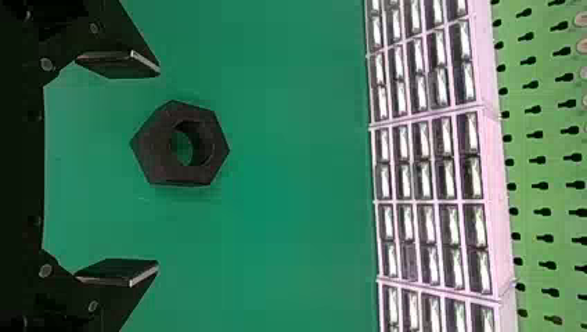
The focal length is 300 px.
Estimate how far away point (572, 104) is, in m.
0.545
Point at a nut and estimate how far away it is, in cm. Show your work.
Position in the image: (159, 154)
Edge pixels: (132, 142), (226, 142)
Apparent size = 226 - 132 = 94 px
Actual size ~ 9.8 cm
Distance = focal length * actual size / apparent size = 300 * 9.8 / 94 = 31.3 cm
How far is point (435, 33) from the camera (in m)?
0.570
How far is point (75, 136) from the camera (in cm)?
28.8
